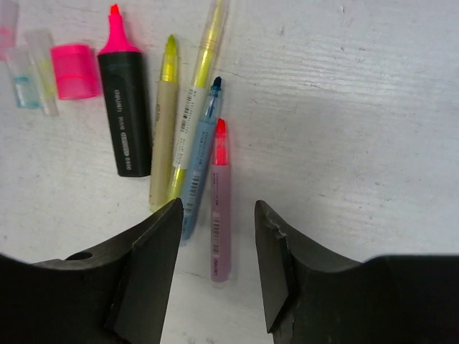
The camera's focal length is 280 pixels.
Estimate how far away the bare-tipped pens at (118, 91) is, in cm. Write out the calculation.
Physical size ~ 2.6 cm
Edge pixels: (103, 94), (147, 87)
Size in pixels = sqrt((147 - 103)**2 + (94 - 87)**2) = 45 px
Distance = focal length * physical size / size in pixels = 280 * 2.6 / 45 = 16.2 cm
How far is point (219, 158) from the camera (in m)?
0.161
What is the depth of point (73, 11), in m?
0.175
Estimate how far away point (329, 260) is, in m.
0.073
